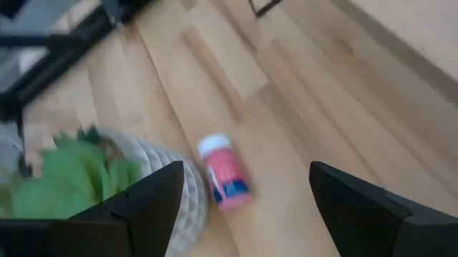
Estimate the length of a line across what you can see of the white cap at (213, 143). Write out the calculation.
Real span ≈ 3.8 cm
Opposite edges: (198, 150), (228, 137)
Apparent span = √((228 − 198)² + (150 − 137)²) = 33 px
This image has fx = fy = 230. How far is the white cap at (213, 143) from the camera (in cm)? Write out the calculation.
Depth = focal length × real span ÷ apparent span = 230 × 3.8 ÷ 33 = 26.5 cm
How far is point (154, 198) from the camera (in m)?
0.073
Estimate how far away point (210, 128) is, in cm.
31.3
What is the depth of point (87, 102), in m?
0.434
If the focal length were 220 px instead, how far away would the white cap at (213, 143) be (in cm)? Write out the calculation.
Depth = focal length × real span ÷ apparent span = 220 × 3.8 ÷ 33 = 25.3 cm
